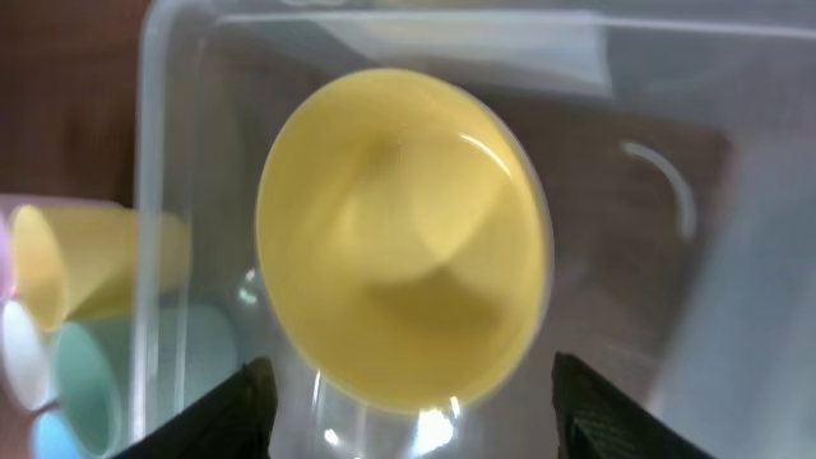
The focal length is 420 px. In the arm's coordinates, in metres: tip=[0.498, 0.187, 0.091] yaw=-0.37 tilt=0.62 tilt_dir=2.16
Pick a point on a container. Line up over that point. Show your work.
Container: pixel (650, 94)
Going straight down, the gripper lands at: (507, 301)
Error right in the image ≈ 0.046 m
Error up in the image ≈ 0.079 m
Image right, in the arm's axes = (cos(yaw), sin(yaw)) = (cos(-0.37), sin(-0.37)) = (0.932, -0.362)
Image up, in the arm's axes = (-sin(yaw), cos(yaw)) = (0.362, 0.932)
Move = error right × image right + error up × image up = 0.046 × (0.932, -0.362) + 0.079 × (0.362, 0.932) = (0.071, 0.057) m
New position = tip + move = (0.498, 0.187) + (0.071, 0.057) = (0.569, 0.244) m
Distance to move = √(0.071² + 0.057²) = 0.091 m
Lined up already (within 0.02 m)? 0.091 ≥ 0.02, so no
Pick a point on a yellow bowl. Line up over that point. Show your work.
Yellow bowl: pixel (403, 240)
Going straight down, the gripper lands at: (507, 301)
Error right in the image ≈ -0.052 m
Error up in the image ≈ 0.021 m
Image right, in the arm's axes = (cos(yaw), sin(yaw)) = (cos(-0.37), sin(-0.37)) = (0.932, -0.362)
Image up, in the arm's axes = (-sin(yaw), cos(yaw)) = (0.362, 0.932)
Move = error right × image right + error up × image up = -0.052 × (0.932, -0.362) + 0.021 × (0.362, 0.932) = (-0.041, 0.038) m
New position = tip + move = (0.498, 0.187) + (-0.041, 0.038) = (0.457, 0.225) m
Distance to move = √((-0.041)² + 0.038²) = 0.056 m
Lined up already (within 0.02 m)? 0.056 ≥ 0.02, so no
